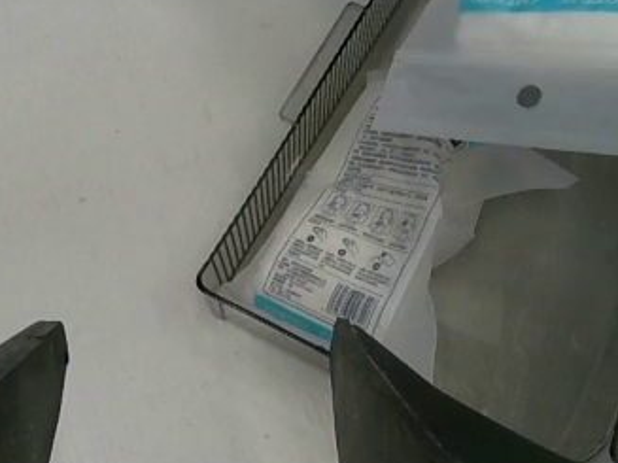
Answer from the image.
1. Please compare point x=195, y=414 and point x=4, y=411 and say which is nearer to the camera. Use a full sentence.
In the depth comparison of point x=195, y=414 and point x=4, y=411, the closer one is point x=4, y=411.
2. How far is point x=581, y=358 from me, looking through this camera, in cm? Use a full sentence.
Along the camera's viewing axis, point x=581, y=358 is 35.1 cm out.
3. Is point x=140, y=278 more distant from the camera than 70 cm?
no
4. Which of point x=36, y=429 and point x=106, y=155 is the camera farther from? Use a full sentence.
In this photo, of point x=36, y=429 and point x=106, y=155, the more distant one is point x=106, y=155.
5. How far is point x=223, y=76 from where the picture was taken, in cm? Use a full sentence.
The z-distance from the camera to point x=223, y=76 is 39.6 cm.
6. What's the spatial distance between point x=140, y=278 and point x=223, y=76, in cm? Use a full sentence.
The direct distance between point x=140, y=278 and point x=223, y=76 works out to 11.9 cm.
